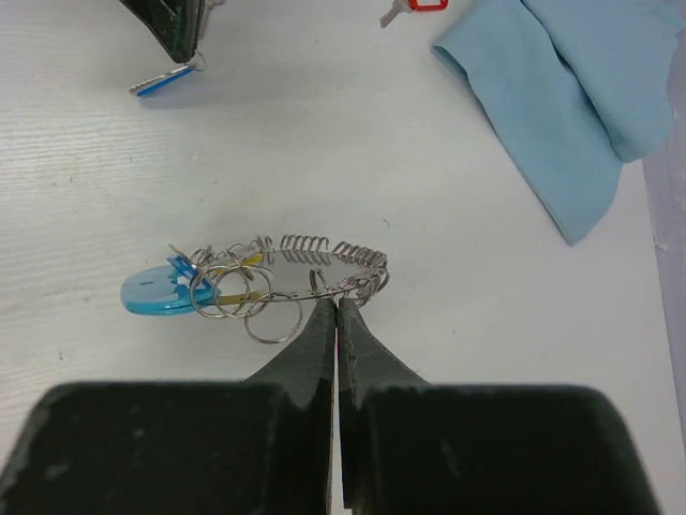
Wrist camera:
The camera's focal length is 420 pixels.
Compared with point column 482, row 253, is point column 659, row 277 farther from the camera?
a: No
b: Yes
b
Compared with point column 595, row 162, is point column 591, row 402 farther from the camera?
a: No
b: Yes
a
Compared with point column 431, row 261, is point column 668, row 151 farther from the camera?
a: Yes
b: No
a
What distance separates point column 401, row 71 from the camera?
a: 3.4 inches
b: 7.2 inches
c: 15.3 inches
c
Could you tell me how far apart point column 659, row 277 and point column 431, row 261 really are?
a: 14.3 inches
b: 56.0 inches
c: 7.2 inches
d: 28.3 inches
a
